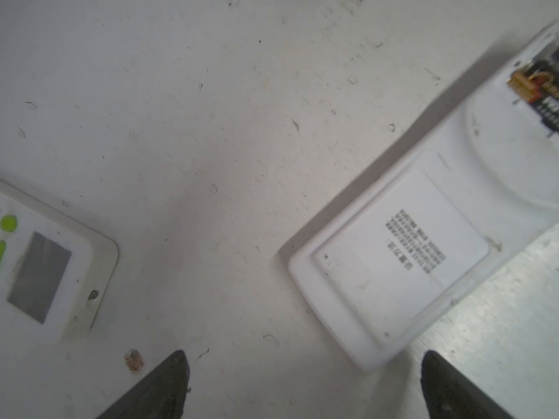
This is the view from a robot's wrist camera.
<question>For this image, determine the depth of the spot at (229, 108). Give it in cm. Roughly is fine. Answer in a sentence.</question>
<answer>The spot at (229, 108) appears at a camera distance of 13 centimeters.</answer>
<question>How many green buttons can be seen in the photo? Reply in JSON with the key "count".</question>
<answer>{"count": 2}</answer>
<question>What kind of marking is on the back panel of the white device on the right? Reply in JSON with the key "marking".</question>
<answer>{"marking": "small dark printed text"}</answer>
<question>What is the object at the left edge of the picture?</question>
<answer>A white remote control</answer>
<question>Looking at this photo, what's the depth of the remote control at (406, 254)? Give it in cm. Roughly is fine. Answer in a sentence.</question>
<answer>The depth of the remote control at (406, 254) is 9 centimeters.</answer>
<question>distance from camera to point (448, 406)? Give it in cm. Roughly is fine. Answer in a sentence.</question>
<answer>The camera sees point (448, 406) at a depth of 7 centimeters.</answer>
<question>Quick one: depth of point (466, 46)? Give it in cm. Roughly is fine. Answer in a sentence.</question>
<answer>Point (466, 46) lies at roughly 10 centimeters from the camera.</answer>
